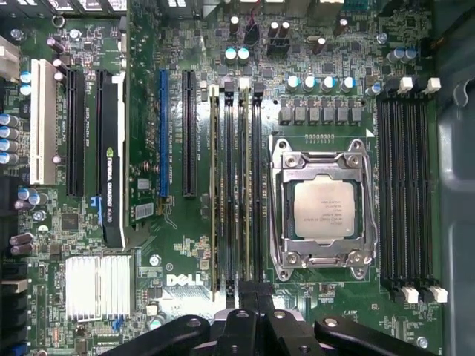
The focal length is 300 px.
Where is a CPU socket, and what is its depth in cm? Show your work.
Position in the image: (323, 211)
Opposite edges: (269, 208), (372, 208)
Apparent span = 372 − 269 = 103 px
Actual span ≈ 7.5 cm
Distance from the camera = focal length × actual span / apparent span = 300 × 7.5 / 103 = 21.8 cm
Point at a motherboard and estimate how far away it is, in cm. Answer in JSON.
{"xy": [186, 44], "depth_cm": 21.7}
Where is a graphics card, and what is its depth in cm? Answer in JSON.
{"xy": [112, 148], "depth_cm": 14.4}
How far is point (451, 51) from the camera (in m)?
0.21
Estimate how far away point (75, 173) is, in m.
0.21
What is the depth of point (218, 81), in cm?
21.6
